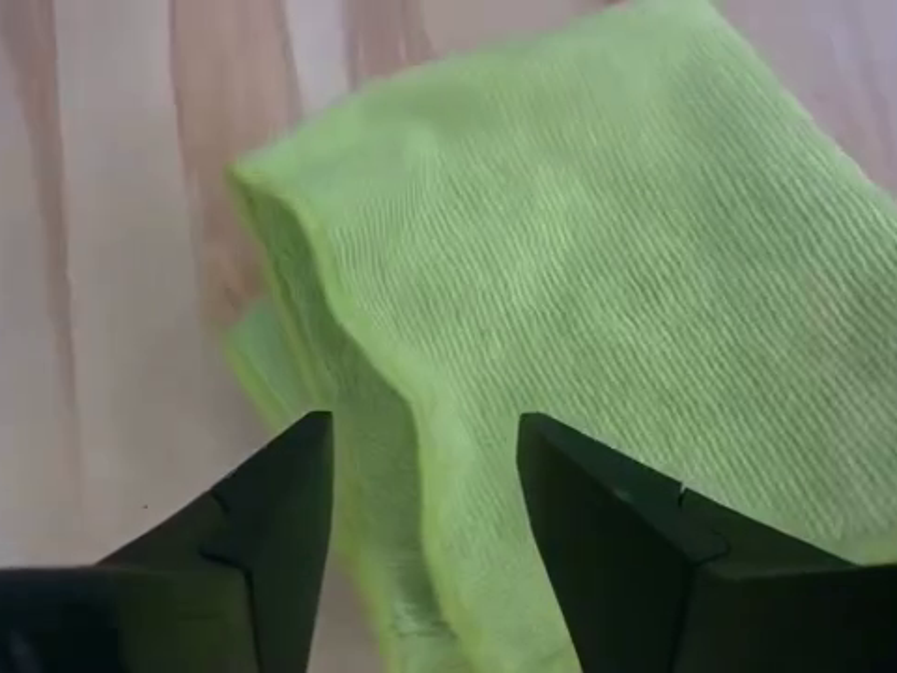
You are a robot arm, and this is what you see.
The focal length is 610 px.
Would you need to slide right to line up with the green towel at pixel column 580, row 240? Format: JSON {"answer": true}
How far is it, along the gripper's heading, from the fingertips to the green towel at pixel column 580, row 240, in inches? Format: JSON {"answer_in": 2.2}
